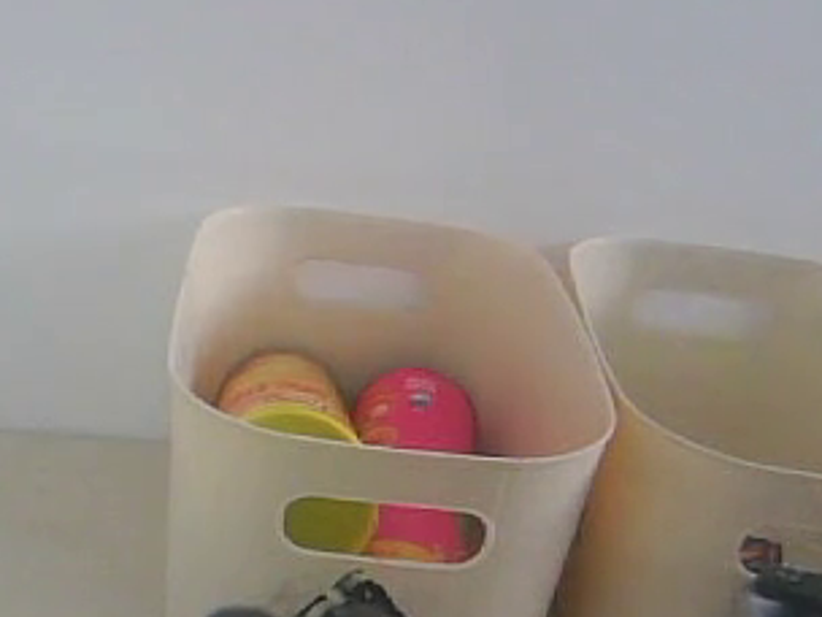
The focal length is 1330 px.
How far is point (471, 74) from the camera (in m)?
0.658
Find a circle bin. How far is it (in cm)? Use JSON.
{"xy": [363, 293], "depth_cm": 71.3}
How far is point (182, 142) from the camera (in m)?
0.664
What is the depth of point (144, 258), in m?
0.693
